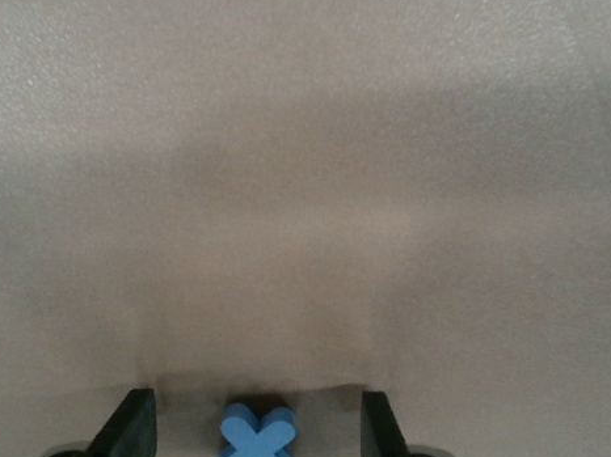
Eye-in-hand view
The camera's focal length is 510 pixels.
the blue X-shaped letter distance (gripper tips) = 0.015 m
